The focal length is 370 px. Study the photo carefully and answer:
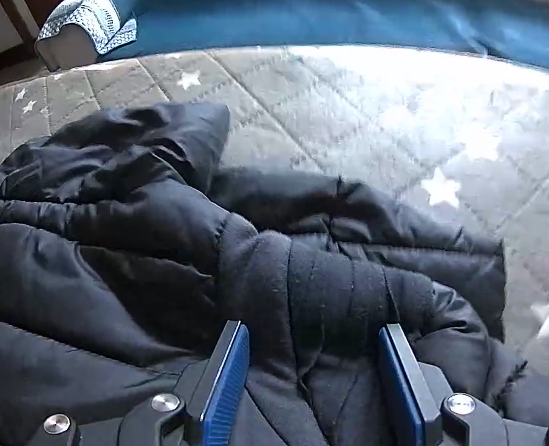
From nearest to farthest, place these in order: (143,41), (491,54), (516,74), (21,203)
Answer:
1. (21,203)
2. (516,74)
3. (491,54)
4. (143,41)

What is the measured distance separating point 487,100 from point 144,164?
21.6 centimetres

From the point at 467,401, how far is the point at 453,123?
18.7 centimetres

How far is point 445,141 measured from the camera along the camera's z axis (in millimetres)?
201

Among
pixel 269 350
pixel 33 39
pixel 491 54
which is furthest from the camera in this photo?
pixel 33 39

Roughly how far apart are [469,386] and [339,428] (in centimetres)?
4.3

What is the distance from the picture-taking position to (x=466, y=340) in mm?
108

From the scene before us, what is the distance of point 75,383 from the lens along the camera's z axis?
0.114m

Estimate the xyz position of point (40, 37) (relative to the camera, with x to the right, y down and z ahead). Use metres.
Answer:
(-0.744, -0.573, 0.895)

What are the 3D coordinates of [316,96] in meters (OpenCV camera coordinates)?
(0.027, -0.083, 0.236)

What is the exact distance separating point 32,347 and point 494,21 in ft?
3.941

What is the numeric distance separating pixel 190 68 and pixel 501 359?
0.941 feet

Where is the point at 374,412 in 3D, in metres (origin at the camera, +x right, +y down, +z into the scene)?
(0.030, 0.059, 0.103)

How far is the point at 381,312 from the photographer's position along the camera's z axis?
11.6cm

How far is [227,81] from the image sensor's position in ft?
0.861

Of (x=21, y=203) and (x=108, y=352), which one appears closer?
(x=108, y=352)

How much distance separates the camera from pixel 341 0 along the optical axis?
94.4 cm

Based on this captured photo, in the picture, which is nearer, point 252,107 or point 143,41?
point 252,107

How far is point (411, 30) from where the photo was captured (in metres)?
0.818

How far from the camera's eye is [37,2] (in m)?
1.669

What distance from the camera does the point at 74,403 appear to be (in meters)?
0.109

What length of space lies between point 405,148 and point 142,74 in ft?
0.753
